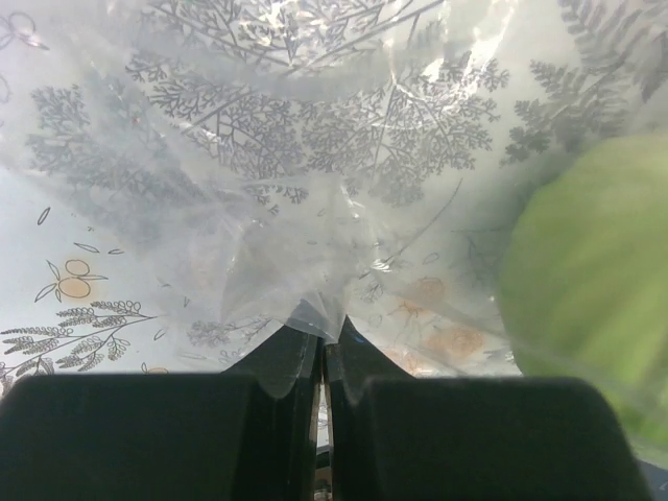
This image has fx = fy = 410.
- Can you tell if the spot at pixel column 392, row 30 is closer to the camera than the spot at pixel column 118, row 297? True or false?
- true
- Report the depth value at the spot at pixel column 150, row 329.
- 0.175m
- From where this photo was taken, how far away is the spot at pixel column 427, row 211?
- 0.148m
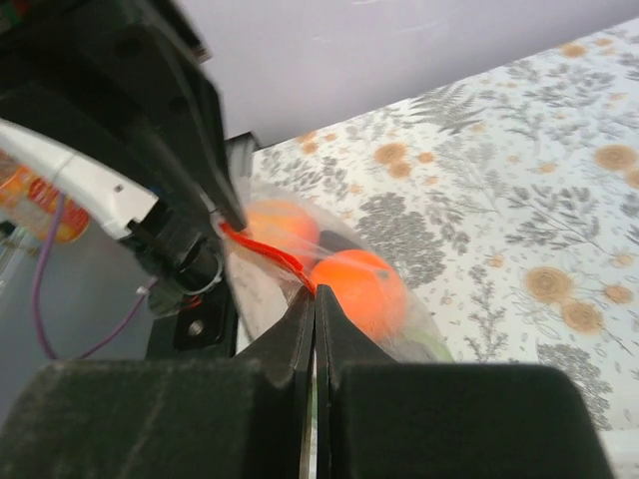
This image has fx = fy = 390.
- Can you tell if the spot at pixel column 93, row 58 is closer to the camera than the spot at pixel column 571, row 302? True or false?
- true
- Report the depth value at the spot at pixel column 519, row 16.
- 0.577m
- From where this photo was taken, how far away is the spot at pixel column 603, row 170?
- 0.424m
